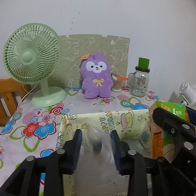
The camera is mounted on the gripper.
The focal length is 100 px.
narrower than 18 cm, the purple plush toy at (x=96, y=77)?
A: No
B: Yes
-> B
I need to know which is nearer the camera, the purple plush toy at (x=96, y=77) or the pale yellow cartoon-print fabric box at (x=127, y=122).
A: the pale yellow cartoon-print fabric box
B: the purple plush toy
-> A
camera to the green desk fan at (x=33, y=62) distance pls
A: 17 cm
B: 26 cm
-> B
